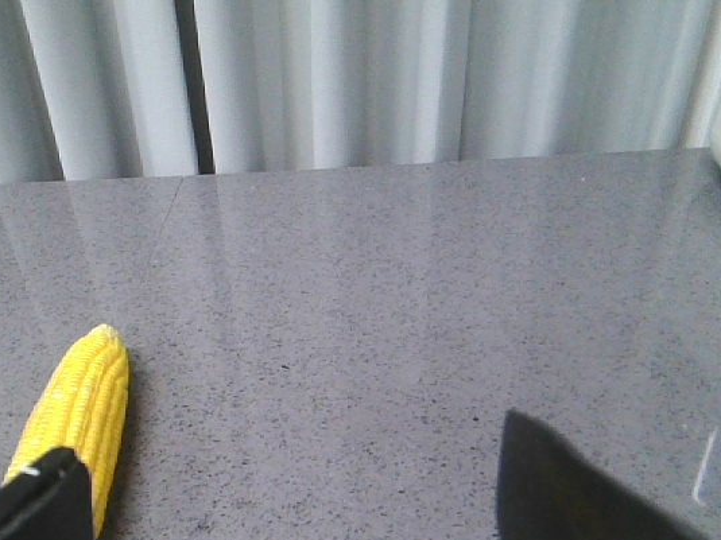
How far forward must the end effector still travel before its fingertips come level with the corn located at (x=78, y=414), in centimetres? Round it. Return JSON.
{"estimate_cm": 21}
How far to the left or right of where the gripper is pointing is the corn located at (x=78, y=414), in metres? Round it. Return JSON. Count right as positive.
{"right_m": -0.11}
